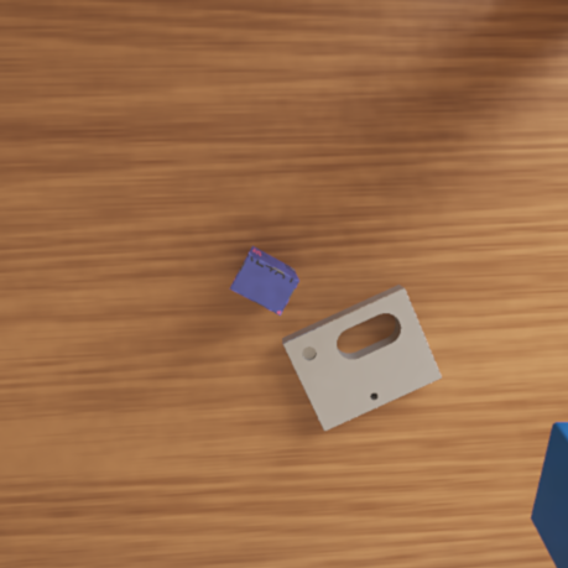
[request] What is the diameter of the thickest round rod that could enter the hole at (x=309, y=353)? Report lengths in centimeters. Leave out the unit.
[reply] 1.0
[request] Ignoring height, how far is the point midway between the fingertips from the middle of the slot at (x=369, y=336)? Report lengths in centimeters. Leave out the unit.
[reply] 8.2
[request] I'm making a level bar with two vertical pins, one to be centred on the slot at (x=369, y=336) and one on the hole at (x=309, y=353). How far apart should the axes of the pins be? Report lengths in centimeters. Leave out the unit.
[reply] 4.4
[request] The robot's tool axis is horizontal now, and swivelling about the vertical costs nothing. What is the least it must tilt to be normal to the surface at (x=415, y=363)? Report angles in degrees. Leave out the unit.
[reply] 90
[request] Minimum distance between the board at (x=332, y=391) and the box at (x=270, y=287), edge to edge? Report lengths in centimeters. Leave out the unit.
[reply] 2.8
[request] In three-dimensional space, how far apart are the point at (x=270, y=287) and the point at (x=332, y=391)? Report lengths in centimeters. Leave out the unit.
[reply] 10.6
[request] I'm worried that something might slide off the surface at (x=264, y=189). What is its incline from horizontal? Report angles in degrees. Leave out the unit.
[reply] 0
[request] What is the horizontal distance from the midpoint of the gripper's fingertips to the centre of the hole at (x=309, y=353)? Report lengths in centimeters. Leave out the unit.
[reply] 5.8
